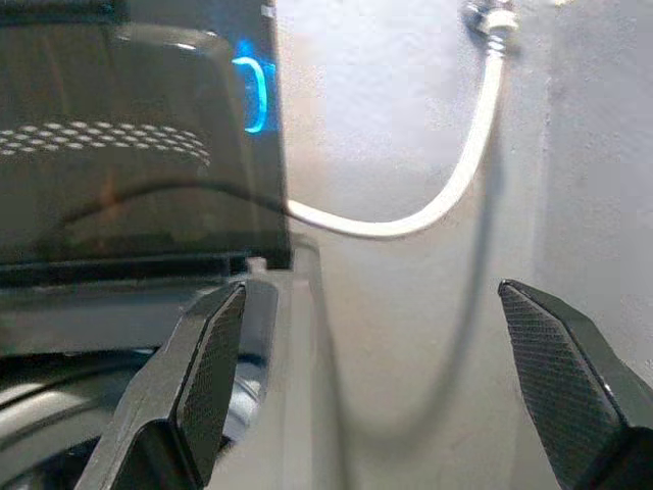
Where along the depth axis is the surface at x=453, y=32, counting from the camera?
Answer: About 51.1 cm from the camera.
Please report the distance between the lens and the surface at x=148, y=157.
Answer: It's about 39.3 cm away.
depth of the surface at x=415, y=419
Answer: 65.7 cm.
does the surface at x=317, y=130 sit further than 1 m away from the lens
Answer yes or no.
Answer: No
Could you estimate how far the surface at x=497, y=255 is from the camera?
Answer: I'd estimate 59.7 cm.
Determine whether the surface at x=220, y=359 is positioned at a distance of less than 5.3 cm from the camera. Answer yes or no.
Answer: No
